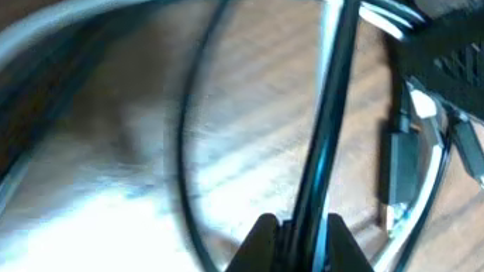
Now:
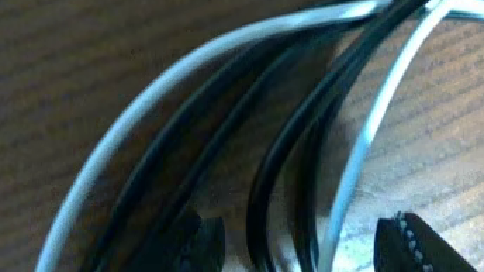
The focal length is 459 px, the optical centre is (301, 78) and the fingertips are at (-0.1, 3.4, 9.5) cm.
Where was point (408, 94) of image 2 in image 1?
[229, 48]
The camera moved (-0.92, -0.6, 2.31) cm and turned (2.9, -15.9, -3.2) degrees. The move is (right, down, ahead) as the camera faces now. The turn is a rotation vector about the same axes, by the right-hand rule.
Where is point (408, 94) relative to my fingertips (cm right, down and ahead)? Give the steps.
In image 1: (229, 48)
Lens distortion: small
With the camera's turn undone = (229, 48) rotated by (-2.9, 15.9, 3.2) degrees = (358, 71)
Disparity in x = 358 - 408 = -50 px
Pixels from centre = 358 - 301 = 57 px
Depth = (focal length * move right - pixels from centre * move ahead) / disparity = (459 * (-0.92) - 57 * 2.31) / (-50) = (-422.28 - 131.67) / (-50) = -553.95 / (-50) = 11.1 cm
Right of the camera = (x - centre x) * depth / focal length = (408 - 301) * 11.1 / 459 = 2.6 cm
Down from the camera = (y - centre y) * depth / focal length = (94 - 78) * 11.1 / 459 = 0.4 cm
From the fingertips = (right, down, depth) - fingertips = (2.6, 0.4, 11.1) - (-0.1, 3.4, 9.5) = (2.7, -3.0, 1.6) cm
Would the fingertips close on that exact spot? no
